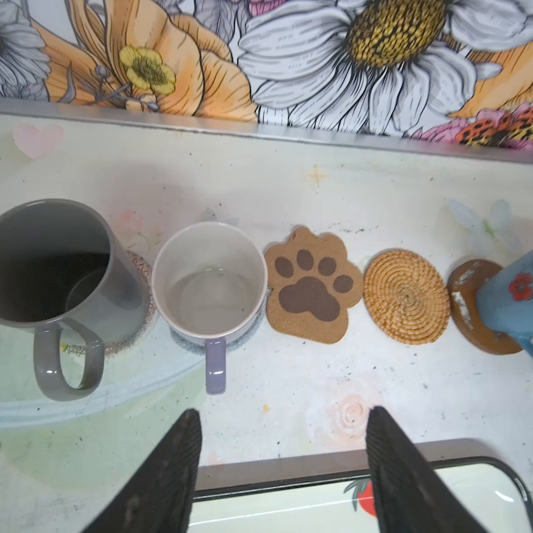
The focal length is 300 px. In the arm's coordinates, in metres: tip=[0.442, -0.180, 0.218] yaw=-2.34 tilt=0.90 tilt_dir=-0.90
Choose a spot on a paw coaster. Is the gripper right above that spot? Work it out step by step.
Paw coaster: pixel (311, 288)
Going straight down, the gripper lands at: (246, 412)
Gap right in the image ≈ 0.066 m
Gap up in the image ≈ 0.116 m
Image right, in the arm's axes = (cos(yaw), sin(yaw)) = (cos(-2.34), sin(-2.34)) = (-0.696, -0.718)
Image up, in the arm's axes = (-sin(yaw), cos(yaw)) = (0.718, -0.696)
Move = gap right * image right + gap up * image up = 0.066 * (-0.696, -0.718) + 0.116 * (0.718, -0.696) = (0.037, -0.128) m
New position = tip + move = (0.442, -0.180) + (0.037, -0.128) = (0.479, -0.308) m
Length of the move = sqrt(0.037^2 + (-0.128)^2) = 0.133 m
Lined up (within 0.02 m)? 0.133 >= 0.02, so no
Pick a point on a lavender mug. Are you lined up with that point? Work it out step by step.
Lavender mug: pixel (209, 276)
Going straight down, the gripper lands at: (246, 412)
Gap right in the image ≈ -0.045 m
Gap up in the image ≈ 0.120 m
Image right, in the arm's axes = (cos(yaw), sin(yaw)) = (cos(-2.34), sin(-2.34)) = (-0.696, -0.718)
Image up, in the arm's axes = (-sin(yaw), cos(yaw)) = (0.718, -0.696)
Move = gap right * image right + gap up * image up = -0.045 * (-0.696, -0.718) + 0.120 * (0.718, -0.696) = (0.117, -0.051) m
New position = tip + move = (0.442, -0.180) + (0.117, -0.051) = (0.559, -0.231) m
Length of the move = sqrt(0.117^2 + (-0.051)^2) = 0.128 m
Lined up (within 0.02 m)? 0.128 >= 0.02, so no
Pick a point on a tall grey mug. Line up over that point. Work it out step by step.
Tall grey mug: pixel (46, 263)
Going straight down, the gripper lands at: (246, 412)
Gap right in the image ≈ -0.164 m
Gap up in the image ≈ 0.100 m
Image right, in the arm's axes = (cos(yaw), sin(yaw)) = (cos(-2.34), sin(-2.34)) = (-0.696, -0.718)
Image up, in the arm's axes = (-sin(yaw), cos(yaw)) = (0.718, -0.696)
Move = gap right * image right + gap up * image up = -0.164 * (-0.696, -0.718) + 0.100 * (0.718, -0.696) = (0.186, 0.048) m
New position = tip + move = (0.442, -0.180) + (0.186, 0.048) = (0.628, -0.132) m
Length of the move = sqrt(0.186^2 + 0.048^2) = 0.192 m
Lined up already (within 0.02 m)? 0.192 >= 0.02, so no
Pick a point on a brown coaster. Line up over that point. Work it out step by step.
Brown coaster: pixel (466, 296)
Going straight down, the gripper lands at: (246, 412)
Gap right in the image ≈ 0.255 m
Gap up in the image ≈ 0.115 m
Image right, in the arm's axes = (cos(yaw), sin(yaw)) = (cos(-2.34), sin(-2.34)) = (-0.696, -0.718)
Image up, in the arm's axes = (-sin(yaw), cos(yaw)) = (0.718, -0.696)
Move = gap right * image right + gap up * image up = 0.255 * (-0.696, -0.718) + 0.115 * (0.718, -0.696) = (-0.095, -0.263) m
New position = tip + move = (0.442, -0.180) + (-0.095, -0.263) = (0.347, -0.443) m
Length of the move = sqrt((-0.095)^2 + (-0.263)^2) = 0.280 m
Lined up already (within 0.02 m)? 0.280 >= 0.02, so no
